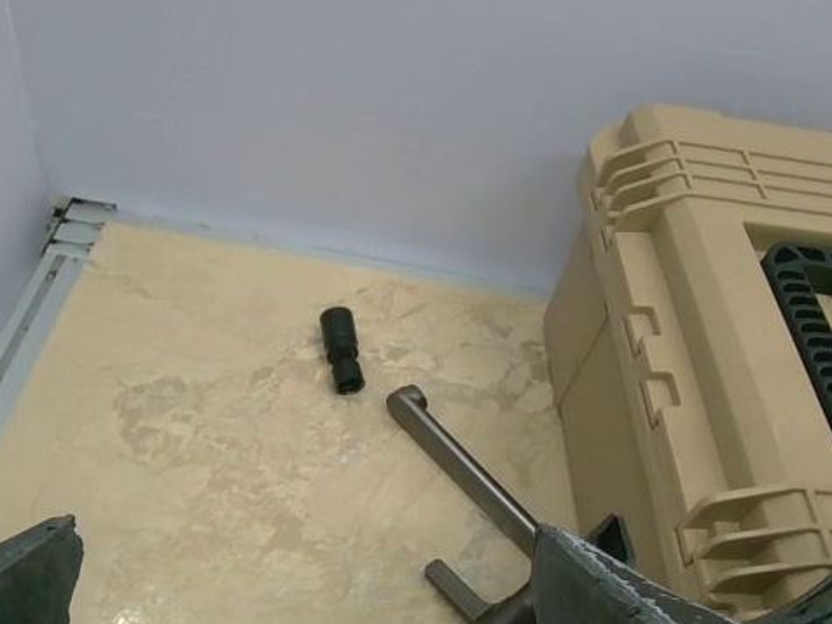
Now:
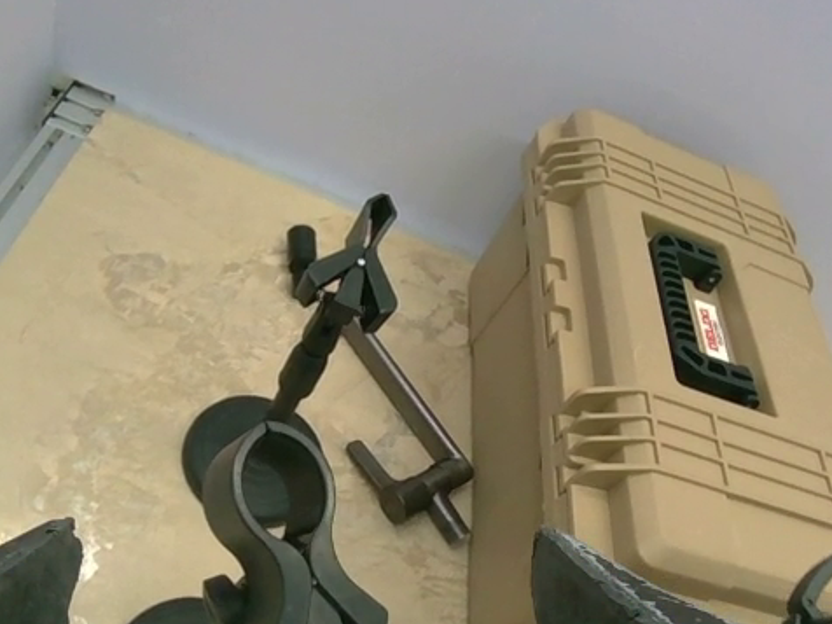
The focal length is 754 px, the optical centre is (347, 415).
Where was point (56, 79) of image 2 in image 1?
[54, 200]
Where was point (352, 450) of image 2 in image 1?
[431, 573]
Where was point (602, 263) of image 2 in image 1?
[704, 305]
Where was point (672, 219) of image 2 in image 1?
[787, 222]
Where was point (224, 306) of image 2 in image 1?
[259, 422]
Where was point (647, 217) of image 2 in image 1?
[753, 228]
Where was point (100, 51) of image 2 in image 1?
[89, 163]
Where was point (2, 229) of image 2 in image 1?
[6, 385]
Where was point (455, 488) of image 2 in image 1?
hidden
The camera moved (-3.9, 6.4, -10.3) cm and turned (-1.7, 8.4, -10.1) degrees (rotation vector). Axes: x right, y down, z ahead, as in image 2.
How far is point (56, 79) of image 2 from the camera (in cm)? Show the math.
Match in image 1: (54, 200)
Lens distortion: small
Corrected for the turn = (54, 200) rotated by (1.7, -8.4, 10.1) degrees = (-36, 98)
Disparity in x = -36 - 56 = -92 px
Pixels from centre = -36 - 347 = -383 px
Depth = (focal length * move right - pixels from centre * move ahead) / disparity = (754 * (-3.9) - (-383) * (-10.3)) / (-92) = (-2940.6 - 3944.9) / (-92) = -6885.5 / (-92) = 74.8 cm
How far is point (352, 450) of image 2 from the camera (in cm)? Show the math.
Match in image 1: (431, 573)
Lens distortion: small
Corrected for the turn = (431, 573) rotated by (1.7, -8.4, 10.1) degrees = (294, 552)
Disparity in y = 552 - 450 = 102 px
Pixels from centre = 552 - 415 = 137 px
Depth = (focal length * move down - pixels from centre * move ahead) / disparity = (754 * 6.4 - 137 * (-10.3)) / 102 = (4825.6 - (-1411.1)) / 102 = 6236.7 / 102 = 61.1 cm
